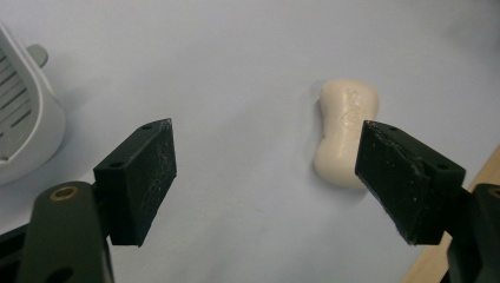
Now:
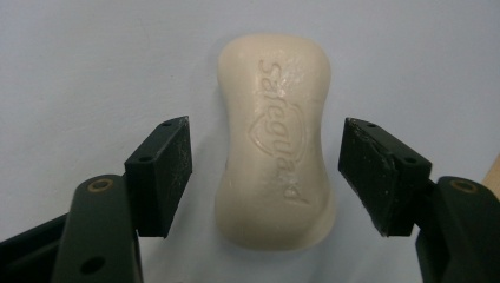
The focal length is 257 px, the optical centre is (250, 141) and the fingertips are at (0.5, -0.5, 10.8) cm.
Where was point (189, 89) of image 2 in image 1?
[299, 101]
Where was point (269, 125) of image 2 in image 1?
[350, 117]
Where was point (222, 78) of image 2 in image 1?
[323, 96]
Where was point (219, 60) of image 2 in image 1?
[323, 87]
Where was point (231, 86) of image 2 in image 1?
[330, 98]
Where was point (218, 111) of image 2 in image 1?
[314, 115]
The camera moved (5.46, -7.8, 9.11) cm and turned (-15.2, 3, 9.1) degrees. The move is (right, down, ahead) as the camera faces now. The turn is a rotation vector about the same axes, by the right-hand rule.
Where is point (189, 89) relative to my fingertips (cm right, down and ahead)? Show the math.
Same point in image 1: (299, 101)
Lens distortion: small
With the camera's turn undone = (299, 101) rotated by (15.2, -3, -9.1) degrees = (276, 20)
Parallax in x = 276 - 189 = 87 px
Pixels from centre = 276 - 250 = 26 px
Depth = (focal length * move right - pixels from centre * move ahead) / parallax = (257 * 5.46 - 26 * 9.11) / 87 = (1403.22 - 236.86) / 87 = 1166.36 / 87 = 13.4 cm
Right of the camera = (x - centre x) * depth / focal length = (189 - 250) * 13.4 / 257 = -3.2 cm
Down from the camera = (y - centre y) * depth / focal length = (89 - 141) * 13.4 / 257 = -2.7 cm
Offset = (right, down, depth) - fingertips = (-3.2, -2.7, 13.4) - (0.5, -0.5, 10.8) = (-3.7, -2.2, 2.6) cm
Would the fingertips close on that exact spot? no
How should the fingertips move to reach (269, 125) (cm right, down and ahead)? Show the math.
Same point in image 1: (350, 117)
Lens distortion: small
With the camera's turn undone = (350, 117) rotated by (15.2, -3, -9.1) degrees = (330, 30)
Parallax in y = 30 - 125 = -95 px
Pixels from centre = 30 - 141 = -111 px
Depth = (focal length * move down - pixels from centre * move ahead) / parallax = (257 * (-7.8) - (-111) * 9.11) / (-95) = (-2004.6 - (-1011.21)) / (-95) = -993.39 / (-95) = 10.5 cm
Right of the camera = (x - centre x) * depth / focal length = (269 - 250) * 10.5 / 257 = 0.8 cm
Down from the camera = (y - centre y) * depth / focal length = (125 - 141) * 10.5 / 257 = -0.7 cm
Offset = (right, down, depth) - fingertips = (0.8, -0.7, 10.5) - (0.5, -0.5, 10.8) = (0.3, -0.2, -0.3) cm
Would the fingertips close on that exact spot? yes
